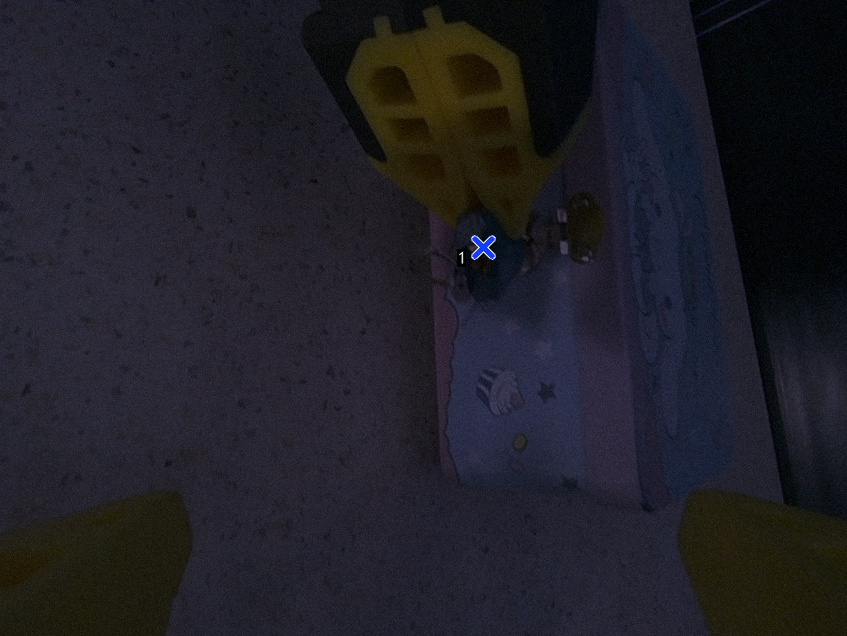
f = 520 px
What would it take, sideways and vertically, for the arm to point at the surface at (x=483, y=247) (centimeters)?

To center the surface at (x=483, y=247) on the tool axis, the gripper moves 1.4cm to the right and 3.0cm up.

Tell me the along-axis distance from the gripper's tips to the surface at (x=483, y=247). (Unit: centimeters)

The approach depth from the fingertips to the surface at (x=483, y=247) is about 6.2cm.

